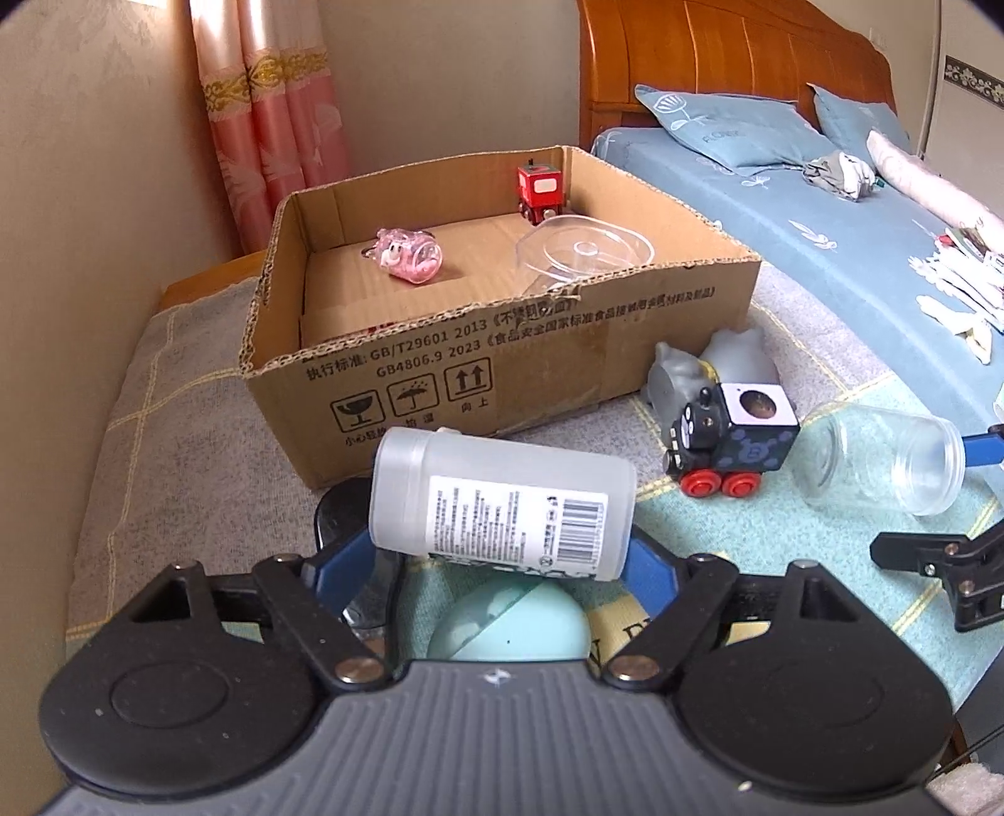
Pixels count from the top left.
Would you say the frosted plastic bottle seen at (502, 503) is wider than 6 centimetres? -> No
Against the frosted plastic bottle seen at (502, 503), is the cardboard box seen at (502, 351) farther from or nearer to the camera? Reply farther or closer. -> Farther
As the frame is displayed, does the cardboard box seen at (502, 351) sit down or up from the frosted plastic bottle seen at (502, 503)? -> Up
